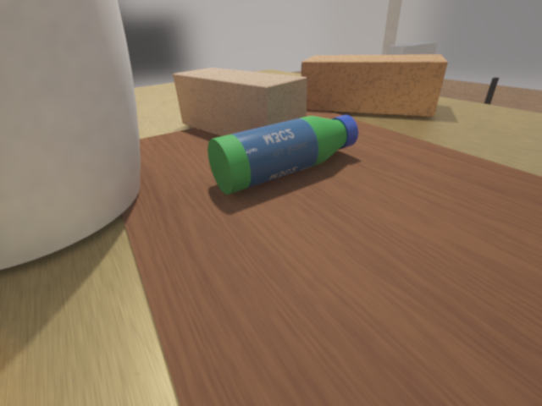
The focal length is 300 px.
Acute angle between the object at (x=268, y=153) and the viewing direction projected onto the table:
58°
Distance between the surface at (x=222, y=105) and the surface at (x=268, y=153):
138 millimeters
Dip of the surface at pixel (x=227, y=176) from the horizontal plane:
90°
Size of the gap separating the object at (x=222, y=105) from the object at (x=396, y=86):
90 millimeters
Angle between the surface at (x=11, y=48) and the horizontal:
87°
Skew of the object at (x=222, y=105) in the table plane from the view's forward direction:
45°
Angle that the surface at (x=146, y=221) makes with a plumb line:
90°
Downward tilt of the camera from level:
32°
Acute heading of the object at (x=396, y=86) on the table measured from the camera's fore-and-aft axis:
68°
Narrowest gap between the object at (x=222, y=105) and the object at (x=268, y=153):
26 millimeters
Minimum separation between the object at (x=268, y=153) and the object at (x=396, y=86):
141 millimeters
